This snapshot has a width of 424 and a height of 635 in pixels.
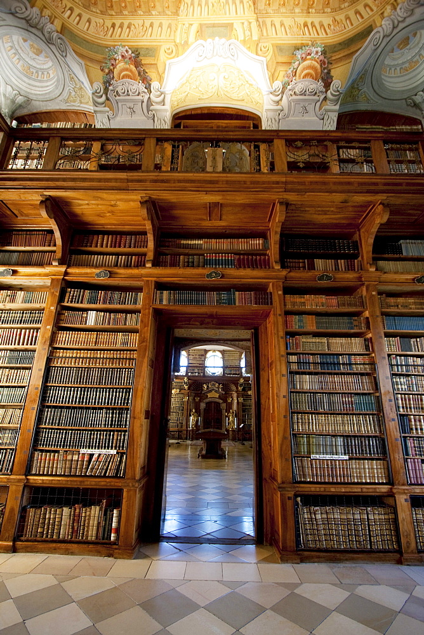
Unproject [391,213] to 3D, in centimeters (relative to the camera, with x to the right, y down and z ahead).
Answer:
(207, -119, 360)

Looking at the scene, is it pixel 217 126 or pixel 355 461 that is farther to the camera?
pixel 217 126

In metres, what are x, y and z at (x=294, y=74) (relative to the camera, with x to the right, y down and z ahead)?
(1.26, -3.74, 4.81)

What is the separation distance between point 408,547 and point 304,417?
1.34 metres

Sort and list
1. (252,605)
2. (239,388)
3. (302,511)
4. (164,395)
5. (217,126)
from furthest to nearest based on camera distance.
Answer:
1. (239,388)
2. (217,126)
3. (164,395)
4. (302,511)
5. (252,605)

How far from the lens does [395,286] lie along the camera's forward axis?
353 cm

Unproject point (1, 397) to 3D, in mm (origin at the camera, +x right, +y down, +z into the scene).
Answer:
(-2156, 823, 3205)

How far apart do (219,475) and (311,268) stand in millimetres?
4950

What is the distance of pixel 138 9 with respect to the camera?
4598 mm

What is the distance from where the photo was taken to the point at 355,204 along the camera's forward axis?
11.3ft

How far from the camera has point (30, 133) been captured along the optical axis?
12.1 feet

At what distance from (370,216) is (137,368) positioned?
3.05 m

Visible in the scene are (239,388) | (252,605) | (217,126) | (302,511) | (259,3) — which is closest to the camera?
(252,605)

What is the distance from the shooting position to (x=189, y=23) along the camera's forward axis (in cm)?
462

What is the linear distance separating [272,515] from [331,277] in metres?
2.57

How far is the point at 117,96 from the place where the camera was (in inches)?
192

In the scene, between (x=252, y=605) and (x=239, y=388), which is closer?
(x=252, y=605)

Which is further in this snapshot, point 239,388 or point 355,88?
point 239,388

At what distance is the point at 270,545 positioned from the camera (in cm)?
311

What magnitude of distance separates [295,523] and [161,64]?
629 cm

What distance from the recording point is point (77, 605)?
6.63 ft

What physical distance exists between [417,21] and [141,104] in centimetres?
404

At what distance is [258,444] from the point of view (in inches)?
142
